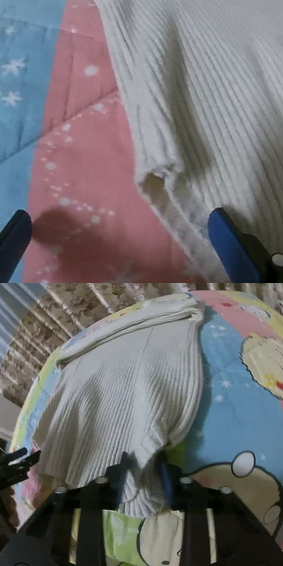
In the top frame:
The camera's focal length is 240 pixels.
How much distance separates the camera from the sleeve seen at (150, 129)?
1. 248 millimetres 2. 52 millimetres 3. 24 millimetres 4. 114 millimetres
4
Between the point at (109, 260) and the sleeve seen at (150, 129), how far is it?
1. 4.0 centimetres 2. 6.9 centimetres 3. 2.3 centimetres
2
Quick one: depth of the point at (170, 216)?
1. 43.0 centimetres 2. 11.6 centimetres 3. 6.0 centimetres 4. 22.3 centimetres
2
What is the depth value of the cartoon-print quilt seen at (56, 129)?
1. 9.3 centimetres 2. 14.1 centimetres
2
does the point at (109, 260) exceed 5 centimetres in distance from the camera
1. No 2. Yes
2
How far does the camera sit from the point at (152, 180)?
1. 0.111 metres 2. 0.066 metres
1
